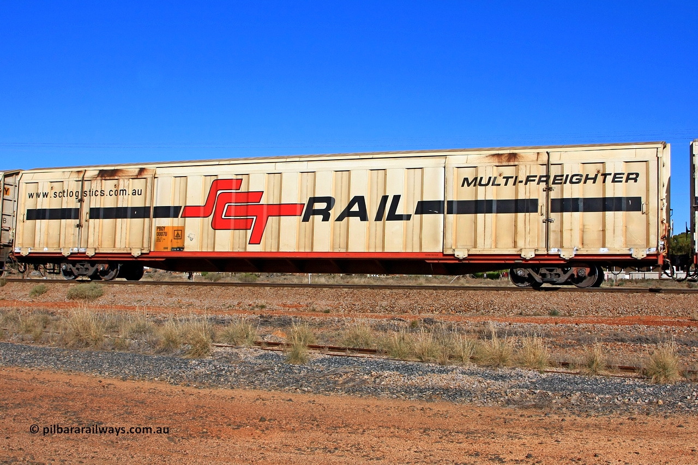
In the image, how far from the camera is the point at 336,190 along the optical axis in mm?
14461

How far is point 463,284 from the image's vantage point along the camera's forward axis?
25.2m

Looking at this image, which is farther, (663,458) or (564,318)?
(564,318)

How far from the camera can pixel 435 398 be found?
614 centimetres

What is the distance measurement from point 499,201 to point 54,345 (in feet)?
33.9

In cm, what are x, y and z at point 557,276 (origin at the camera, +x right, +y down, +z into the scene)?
(542, 113, 1373)

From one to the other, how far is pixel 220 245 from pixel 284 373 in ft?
28.4

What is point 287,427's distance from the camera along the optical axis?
4.97 meters

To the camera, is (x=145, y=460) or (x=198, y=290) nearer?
(x=145, y=460)

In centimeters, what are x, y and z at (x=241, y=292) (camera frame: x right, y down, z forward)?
(-316, 176, 1548)

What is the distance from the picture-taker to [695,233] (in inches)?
502

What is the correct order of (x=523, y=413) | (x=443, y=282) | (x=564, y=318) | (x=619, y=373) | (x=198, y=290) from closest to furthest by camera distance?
(x=523, y=413) → (x=619, y=373) → (x=564, y=318) → (x=198, y=290) → (x=443, y=282)

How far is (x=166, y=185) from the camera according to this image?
15766mm

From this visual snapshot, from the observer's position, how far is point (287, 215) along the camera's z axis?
14.8 meters

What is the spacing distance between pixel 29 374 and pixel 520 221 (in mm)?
10842

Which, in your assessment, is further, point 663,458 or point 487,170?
point 487,170

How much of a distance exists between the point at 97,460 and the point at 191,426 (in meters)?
0.98

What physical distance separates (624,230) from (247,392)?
10339 mm

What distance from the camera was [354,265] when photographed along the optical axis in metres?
15.0

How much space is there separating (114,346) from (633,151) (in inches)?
483

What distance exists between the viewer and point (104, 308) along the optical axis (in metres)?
13.2

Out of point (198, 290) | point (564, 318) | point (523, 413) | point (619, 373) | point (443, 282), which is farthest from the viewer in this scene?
point (443, 282)

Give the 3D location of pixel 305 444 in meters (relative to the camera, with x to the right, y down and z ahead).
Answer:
(-0.38, 1.81, 4.52)
